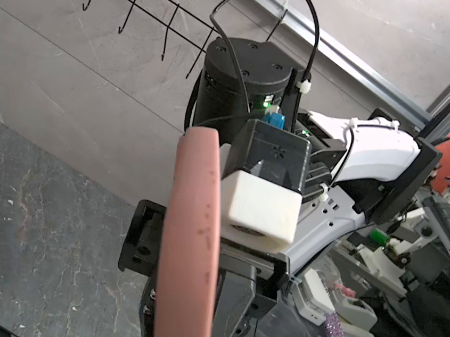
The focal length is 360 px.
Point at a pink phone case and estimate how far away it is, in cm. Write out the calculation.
Location: (188, 255)
Edge pixels: (156, 304), (213, 310)
Apparent size = sqrt((213 - 156)**2 + (310 - 304)**2) = 57 px
Actual size ~ 1.1 cm
Depth = focal length * actual size / apparent size = 360 * 1.1 / 57 = 6.9 cm
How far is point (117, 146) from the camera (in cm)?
80.2
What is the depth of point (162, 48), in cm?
70.3
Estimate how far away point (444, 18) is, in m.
0.625
